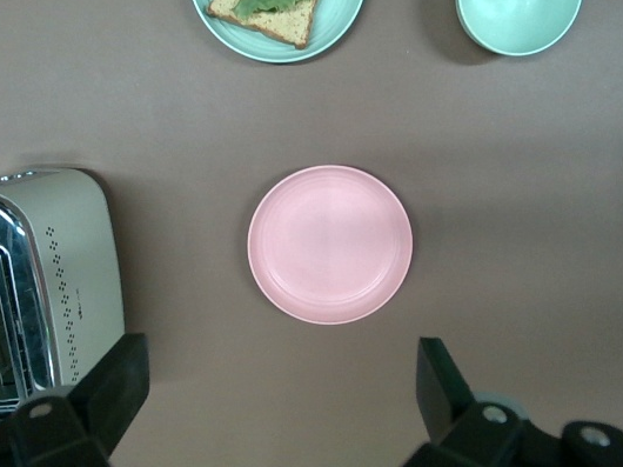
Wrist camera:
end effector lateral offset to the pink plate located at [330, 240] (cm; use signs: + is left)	-3.2
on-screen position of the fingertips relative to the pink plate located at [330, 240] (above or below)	below
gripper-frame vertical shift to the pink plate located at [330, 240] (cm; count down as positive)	3.7
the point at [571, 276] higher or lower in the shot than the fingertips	higher
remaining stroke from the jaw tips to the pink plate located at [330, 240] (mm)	406
